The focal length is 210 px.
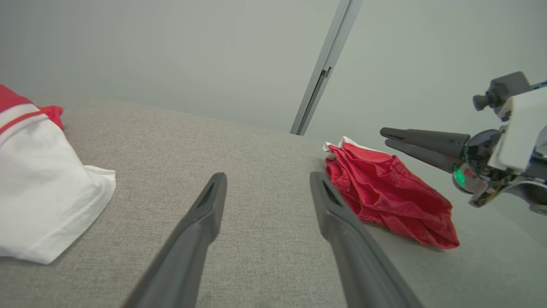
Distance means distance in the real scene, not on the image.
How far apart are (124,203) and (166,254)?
171mm

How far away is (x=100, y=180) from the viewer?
185mm

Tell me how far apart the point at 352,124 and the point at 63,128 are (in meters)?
0.821

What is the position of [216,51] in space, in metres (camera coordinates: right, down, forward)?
(-0.162, -0.318, 0.591)

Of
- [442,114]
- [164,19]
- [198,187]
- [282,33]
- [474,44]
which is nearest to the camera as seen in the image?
[198,187]

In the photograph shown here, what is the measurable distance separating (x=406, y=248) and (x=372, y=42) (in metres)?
0.654

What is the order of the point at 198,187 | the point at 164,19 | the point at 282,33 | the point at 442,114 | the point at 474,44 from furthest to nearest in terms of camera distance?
1. the point at 442,114
2. the point at 474,44
3. the point at 282,33
4. the point at 164,19
5. the point at 198,187

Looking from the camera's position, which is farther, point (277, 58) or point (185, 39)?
point (277, 58)

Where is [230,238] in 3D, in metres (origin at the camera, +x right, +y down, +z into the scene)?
(-0.040, 0.071, 0.198)

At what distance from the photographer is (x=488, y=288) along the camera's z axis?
0.817 ft

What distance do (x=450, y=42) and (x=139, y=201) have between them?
0.996 m

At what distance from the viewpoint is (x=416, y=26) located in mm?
645

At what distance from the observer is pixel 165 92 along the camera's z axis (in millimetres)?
625

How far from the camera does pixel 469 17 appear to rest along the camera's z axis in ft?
2.128

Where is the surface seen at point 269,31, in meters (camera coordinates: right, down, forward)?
(-0.012, -0.376, 0.587)

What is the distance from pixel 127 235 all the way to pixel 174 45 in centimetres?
56.5

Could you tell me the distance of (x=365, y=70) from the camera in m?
0.708

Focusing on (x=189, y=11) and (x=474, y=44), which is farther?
(x=474, y=44)

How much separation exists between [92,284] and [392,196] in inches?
11.80

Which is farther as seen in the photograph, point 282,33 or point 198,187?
point 282,33

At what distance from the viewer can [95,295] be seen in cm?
13.5

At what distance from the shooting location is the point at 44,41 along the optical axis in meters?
0.491

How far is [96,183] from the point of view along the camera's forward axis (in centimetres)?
17.5
